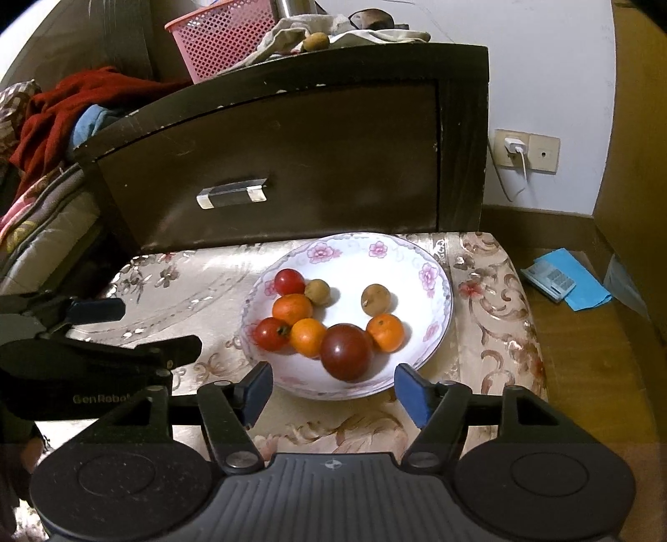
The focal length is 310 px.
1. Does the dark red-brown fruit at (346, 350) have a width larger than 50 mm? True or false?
false
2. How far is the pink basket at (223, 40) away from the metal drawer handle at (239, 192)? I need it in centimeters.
32.3 cm
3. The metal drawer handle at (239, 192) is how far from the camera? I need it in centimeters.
31.6 cm
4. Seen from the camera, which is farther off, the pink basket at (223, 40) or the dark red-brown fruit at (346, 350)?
the pink basket
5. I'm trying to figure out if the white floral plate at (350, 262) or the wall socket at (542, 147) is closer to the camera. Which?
the white floral plate
